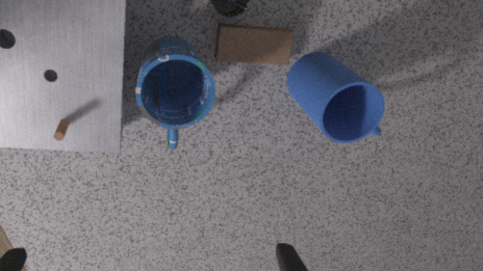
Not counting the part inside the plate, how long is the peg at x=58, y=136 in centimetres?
3.0 cm

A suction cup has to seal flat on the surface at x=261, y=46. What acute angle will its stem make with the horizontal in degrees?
90°

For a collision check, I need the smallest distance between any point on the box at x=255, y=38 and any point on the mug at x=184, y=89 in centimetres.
1.6 cm

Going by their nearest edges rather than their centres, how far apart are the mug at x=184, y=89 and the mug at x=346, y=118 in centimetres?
10.3 cm

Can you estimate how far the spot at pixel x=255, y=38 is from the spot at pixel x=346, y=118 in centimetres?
13.4 cm

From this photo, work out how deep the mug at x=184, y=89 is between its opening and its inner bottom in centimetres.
8.6 cm

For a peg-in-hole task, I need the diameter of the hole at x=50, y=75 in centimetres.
1.3 cm

